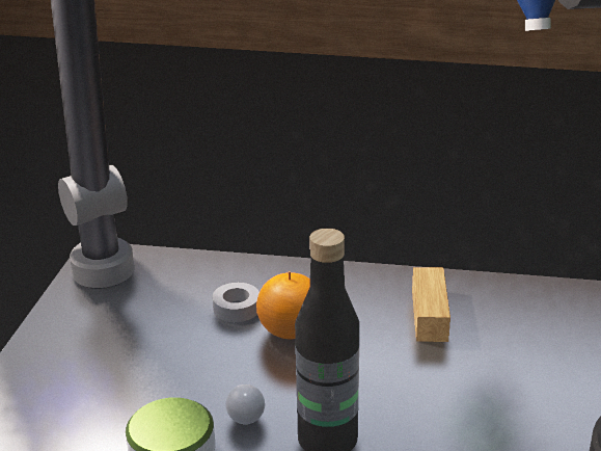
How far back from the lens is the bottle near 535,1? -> Approximately 1.122 m.
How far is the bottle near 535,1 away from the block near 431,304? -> Straight line: 0.384 m.
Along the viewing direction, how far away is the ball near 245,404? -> Approximately 0.931 m.
